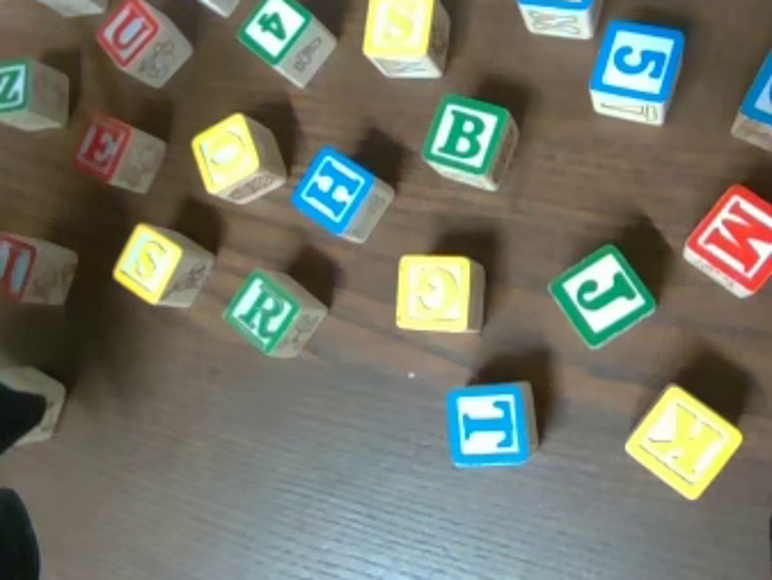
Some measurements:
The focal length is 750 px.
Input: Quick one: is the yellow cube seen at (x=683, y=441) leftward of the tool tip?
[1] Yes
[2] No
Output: 2
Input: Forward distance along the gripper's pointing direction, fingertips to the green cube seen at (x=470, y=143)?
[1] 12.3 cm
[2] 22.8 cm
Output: 2
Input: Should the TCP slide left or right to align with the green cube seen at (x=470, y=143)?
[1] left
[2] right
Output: 2
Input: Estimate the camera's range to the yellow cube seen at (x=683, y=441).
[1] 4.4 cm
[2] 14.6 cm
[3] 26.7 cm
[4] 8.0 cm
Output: 3
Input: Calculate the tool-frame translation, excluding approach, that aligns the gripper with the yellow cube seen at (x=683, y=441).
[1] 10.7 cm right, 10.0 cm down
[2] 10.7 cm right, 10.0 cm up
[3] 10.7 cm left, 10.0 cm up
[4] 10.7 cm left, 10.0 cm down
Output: 1
